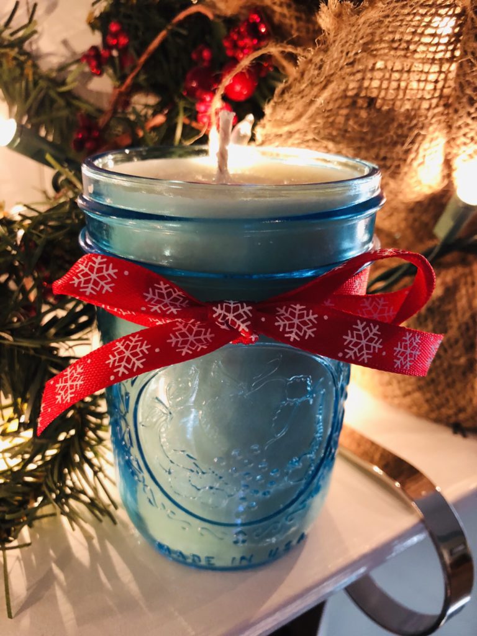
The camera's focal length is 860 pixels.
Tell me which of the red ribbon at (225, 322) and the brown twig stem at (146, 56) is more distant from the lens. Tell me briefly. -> The brown twig stem is further away.
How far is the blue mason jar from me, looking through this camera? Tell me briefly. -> About 8 inches.
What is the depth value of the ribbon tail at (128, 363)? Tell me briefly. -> About 7 inches.
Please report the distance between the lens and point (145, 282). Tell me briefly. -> 7 inches, roughly.
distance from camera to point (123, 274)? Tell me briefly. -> About 7 inches.
